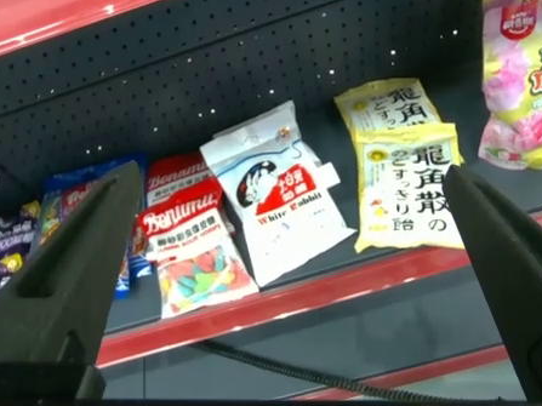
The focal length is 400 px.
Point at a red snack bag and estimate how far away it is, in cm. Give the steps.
Pixel: (205, 279)
Opposite edges: (171, 197), (210, 304)
Apparent size = sqrt((210 - 171)**2 + (304 - 197)**2) = 114 px
Physical size ~ 15.6 cm
Depth = focal length * physical size / apparent size = 400 * 15.6 / 114 = 54.7 cm
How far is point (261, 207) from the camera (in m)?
0.51
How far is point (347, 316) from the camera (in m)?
0.83
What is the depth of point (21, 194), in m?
0.67
